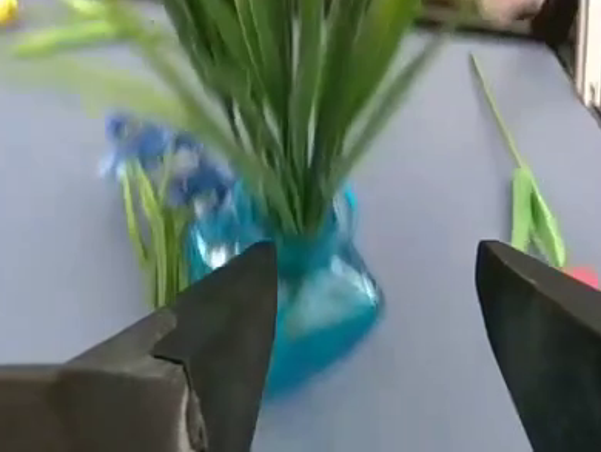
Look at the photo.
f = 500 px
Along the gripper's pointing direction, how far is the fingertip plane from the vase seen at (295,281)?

6.9 cm

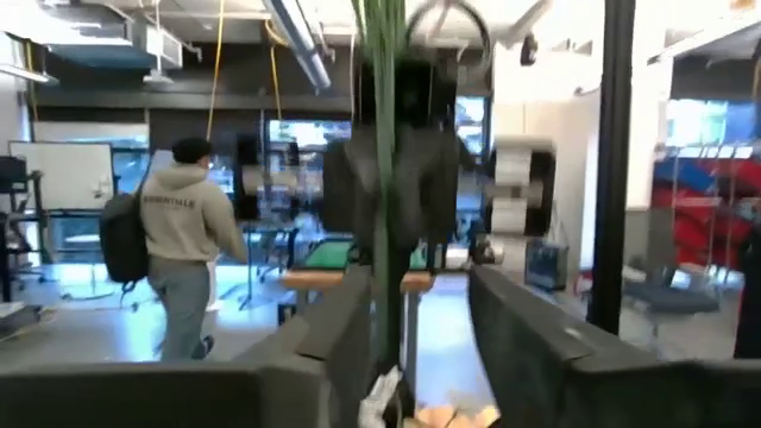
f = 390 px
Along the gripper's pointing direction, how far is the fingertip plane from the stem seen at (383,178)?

9.4 cm

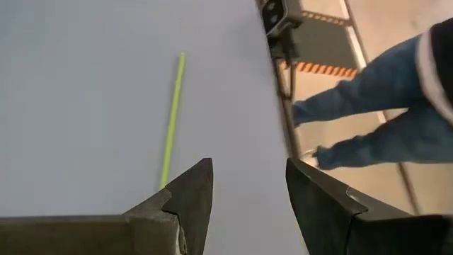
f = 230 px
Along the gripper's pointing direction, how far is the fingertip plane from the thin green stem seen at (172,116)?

11.7 cm

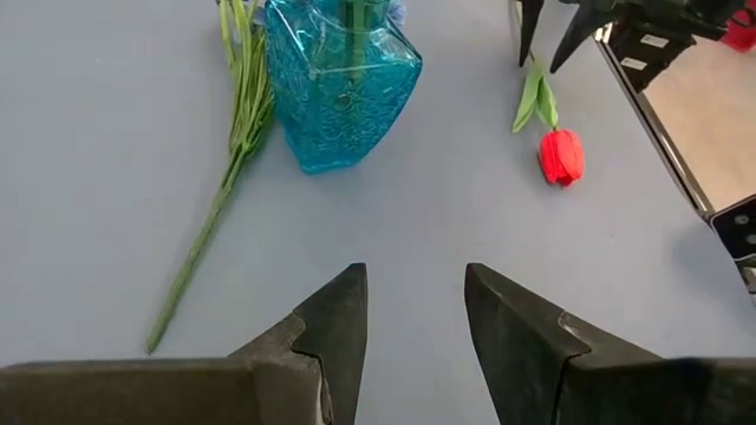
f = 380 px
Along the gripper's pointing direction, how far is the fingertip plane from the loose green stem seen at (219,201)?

11.7 cm

